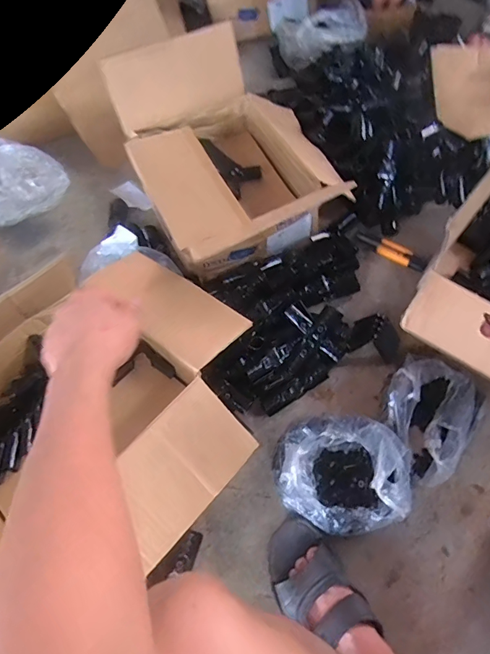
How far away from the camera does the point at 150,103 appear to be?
2.927ft

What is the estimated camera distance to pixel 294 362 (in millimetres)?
755

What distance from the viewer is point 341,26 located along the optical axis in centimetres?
107.1

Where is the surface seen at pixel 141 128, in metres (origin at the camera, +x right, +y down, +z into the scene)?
(-0.222, -0.426, 0.915)

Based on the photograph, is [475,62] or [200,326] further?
[475,62]

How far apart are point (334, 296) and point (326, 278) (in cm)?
4.1

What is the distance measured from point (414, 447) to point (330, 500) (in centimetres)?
17.4

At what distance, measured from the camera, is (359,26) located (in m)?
1.10

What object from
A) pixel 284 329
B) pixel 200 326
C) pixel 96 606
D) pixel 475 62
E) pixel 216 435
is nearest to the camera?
pixel 96 606

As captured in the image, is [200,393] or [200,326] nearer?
[200,393]

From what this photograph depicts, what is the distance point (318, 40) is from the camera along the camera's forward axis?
3.567 feet

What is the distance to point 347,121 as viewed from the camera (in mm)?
921

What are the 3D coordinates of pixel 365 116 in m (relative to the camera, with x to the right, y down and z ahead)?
(0.256, -0.449, 0.901)

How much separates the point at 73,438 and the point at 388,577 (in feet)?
1.86

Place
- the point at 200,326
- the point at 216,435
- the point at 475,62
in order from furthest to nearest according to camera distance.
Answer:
1. the point at 475,62
2. the point at 200,326
3. the point at 216,435

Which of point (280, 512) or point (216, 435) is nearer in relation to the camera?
point (216, 435)

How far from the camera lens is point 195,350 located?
62.7 centimetres

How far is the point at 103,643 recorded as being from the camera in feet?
0.66

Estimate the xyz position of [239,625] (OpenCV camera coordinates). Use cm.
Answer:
(-0.4, 20.7, 30.0)

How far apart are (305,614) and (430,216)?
2.470ft

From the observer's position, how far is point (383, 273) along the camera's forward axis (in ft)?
2.86

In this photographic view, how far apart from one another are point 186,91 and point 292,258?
1.413 ft

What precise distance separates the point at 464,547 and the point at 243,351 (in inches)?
18.27
